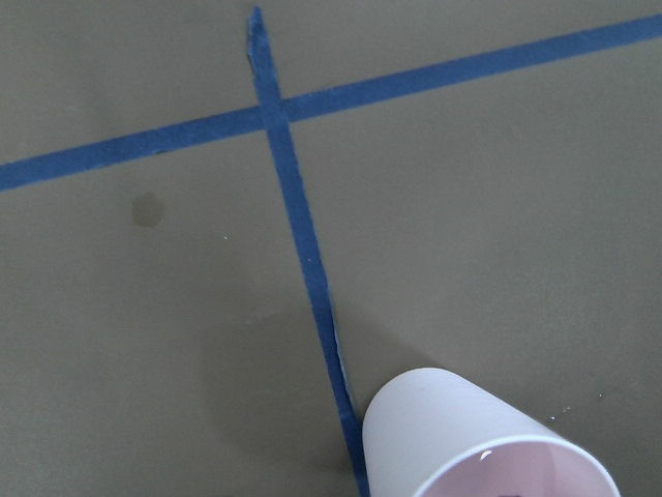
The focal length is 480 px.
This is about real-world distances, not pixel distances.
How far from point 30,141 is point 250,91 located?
0.289ft

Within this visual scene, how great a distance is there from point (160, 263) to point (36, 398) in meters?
0.076

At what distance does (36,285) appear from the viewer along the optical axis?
19.4cm

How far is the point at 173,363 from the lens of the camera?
206mm

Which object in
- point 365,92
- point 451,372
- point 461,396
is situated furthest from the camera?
point 451,372

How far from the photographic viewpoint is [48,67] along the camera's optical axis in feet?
0.606

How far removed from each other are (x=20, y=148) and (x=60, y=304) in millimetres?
64

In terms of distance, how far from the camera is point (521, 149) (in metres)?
0.217

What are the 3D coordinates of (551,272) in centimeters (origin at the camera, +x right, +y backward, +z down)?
(10.4, -22.7, 1.0)

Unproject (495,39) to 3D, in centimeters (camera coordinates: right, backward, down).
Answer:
(7.1, -20.9, -9.2)

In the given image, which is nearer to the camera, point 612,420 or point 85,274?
point 85,274

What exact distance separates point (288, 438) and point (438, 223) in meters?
0.118

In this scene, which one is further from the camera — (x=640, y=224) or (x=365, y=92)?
(x=640, y=224)

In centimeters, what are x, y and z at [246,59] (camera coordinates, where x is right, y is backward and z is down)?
(-3.4, -19.5, -7.8)

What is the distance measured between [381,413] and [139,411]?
10.3 centimetres

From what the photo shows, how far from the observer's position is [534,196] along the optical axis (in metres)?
0.220

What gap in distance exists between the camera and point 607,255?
0.230m

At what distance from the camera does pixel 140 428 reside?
0.208 meters

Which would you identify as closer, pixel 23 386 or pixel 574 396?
pixel 23 386

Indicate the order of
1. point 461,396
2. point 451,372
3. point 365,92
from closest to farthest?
1. point 461,396
2. point 365,92
3. point 451,372

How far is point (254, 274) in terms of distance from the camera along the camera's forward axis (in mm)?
206

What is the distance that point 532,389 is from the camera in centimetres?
23.3

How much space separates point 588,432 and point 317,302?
0.154 metres
